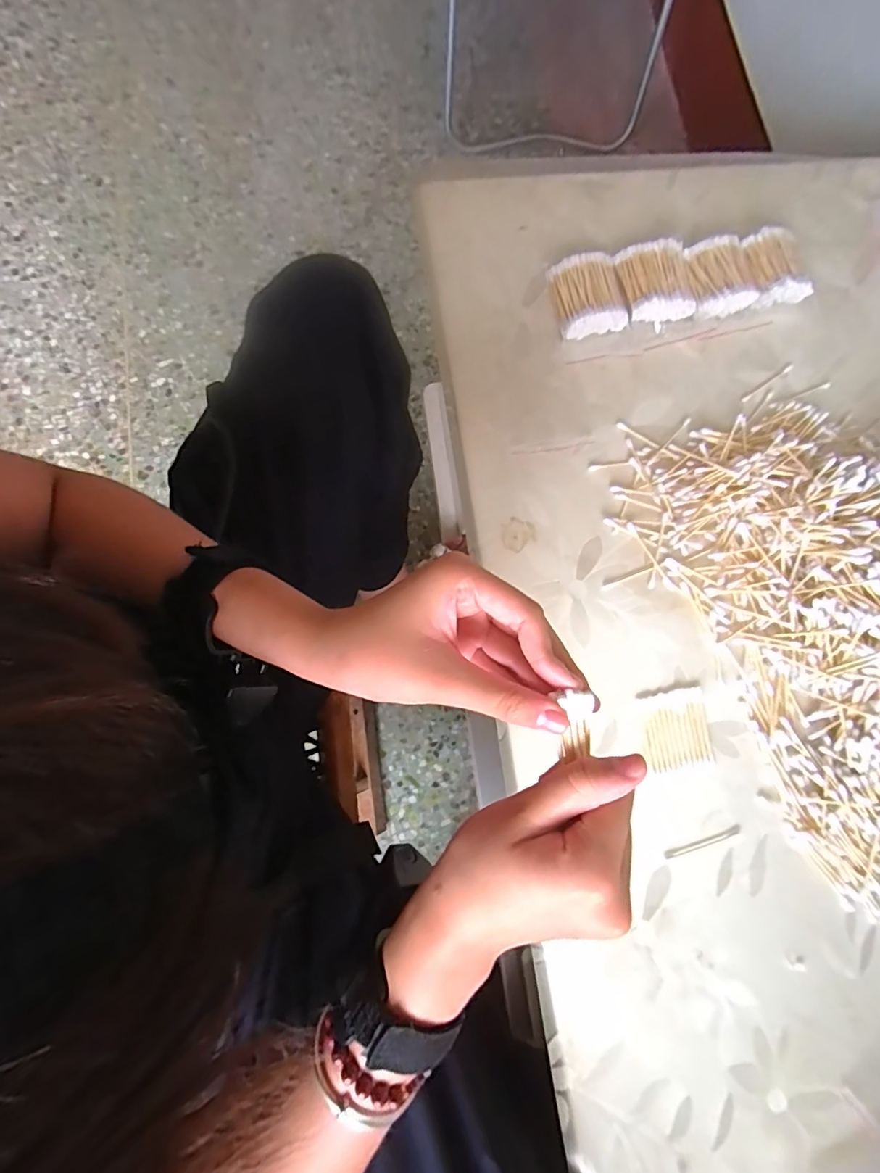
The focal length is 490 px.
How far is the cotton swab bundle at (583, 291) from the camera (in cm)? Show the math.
Edge pixels: (577, 254), (597, 335)
Physical size ≈ 8.0 cm
Size in pixels = √((597 − 577)² + (335 − 254)²) = 83 px
Distance = focal length × physical size / size in pixels = 490 × 8.0 / 83 = 47.2 cm
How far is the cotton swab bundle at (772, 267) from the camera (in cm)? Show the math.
Edge pixels: (766, 227), (786, 305)
Physical size ≈ 8.0 cm
Size in pixels = √((786 − 766)² + (305 − 227)²) = 81 px
Distance = focal length × physical size / size in pixels = 490 × 8.0 / 81 = 48.4 cm
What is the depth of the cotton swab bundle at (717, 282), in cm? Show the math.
Edge pixels: (707, 238), (731, 315)
Physical size ≈ 7.9 cm
Size in pixels = √((731 − 707)² + (315 − 238)²) = 81 px
Distance = focal length × physical size / size in pixels = 490 × 7.9 / 81 = 47.8 cm
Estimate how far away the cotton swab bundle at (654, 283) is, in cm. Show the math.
Edge pixels: (637, 244), (658, 329)
Physical size ≈ 8.5 cm
Size in pixels = √((658 − 637)² + (329 − 244)²) = 88 px
Distance = focal length × physical size / size in pixels = 490 × 8.5 / 88 = 47.3 cm
